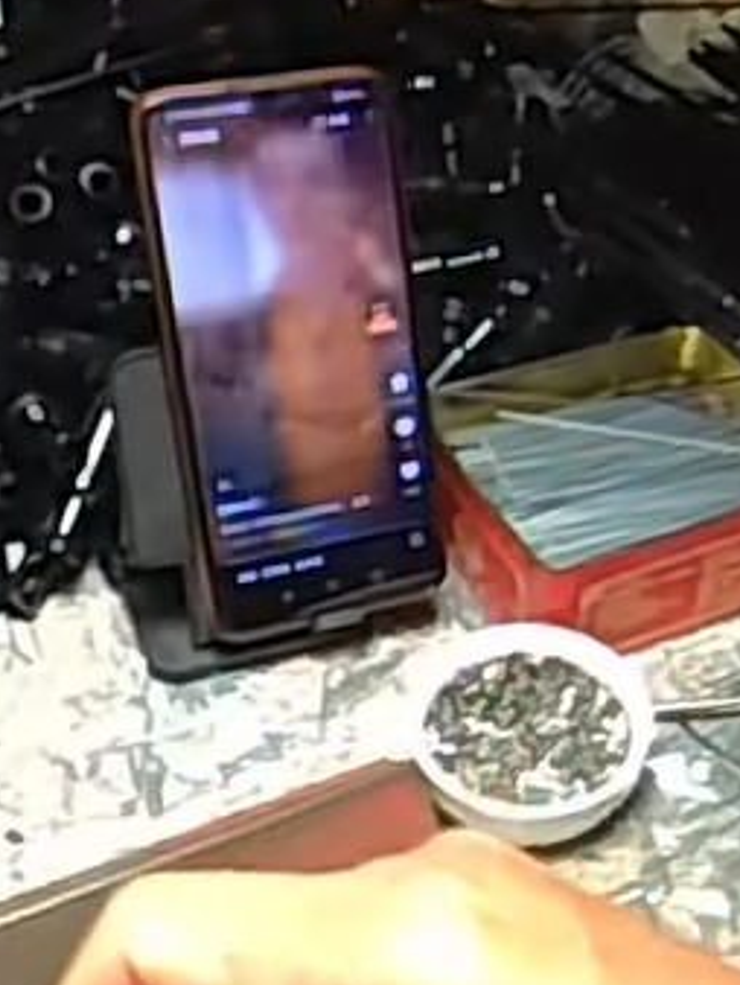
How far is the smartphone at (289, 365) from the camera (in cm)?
53.9
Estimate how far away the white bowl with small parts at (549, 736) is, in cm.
54.5
